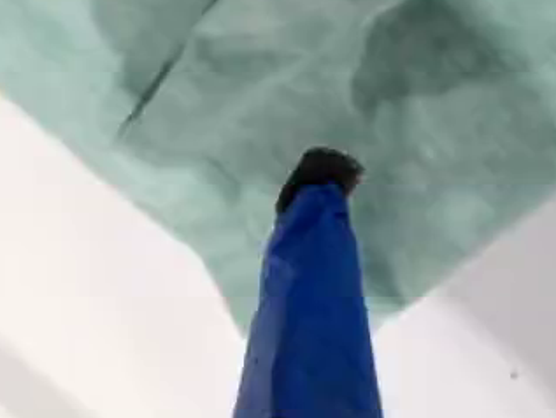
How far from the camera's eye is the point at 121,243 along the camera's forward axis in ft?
0.693

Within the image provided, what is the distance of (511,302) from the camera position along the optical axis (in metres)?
0.161

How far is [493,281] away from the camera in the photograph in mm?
160

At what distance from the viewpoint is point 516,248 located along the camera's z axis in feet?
0.504

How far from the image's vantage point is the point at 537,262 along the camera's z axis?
0.154m

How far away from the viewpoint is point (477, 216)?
15.4 centimetres

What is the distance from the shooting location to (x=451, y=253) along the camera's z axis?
0.526ft

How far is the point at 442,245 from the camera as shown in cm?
16.0

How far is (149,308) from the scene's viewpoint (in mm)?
219
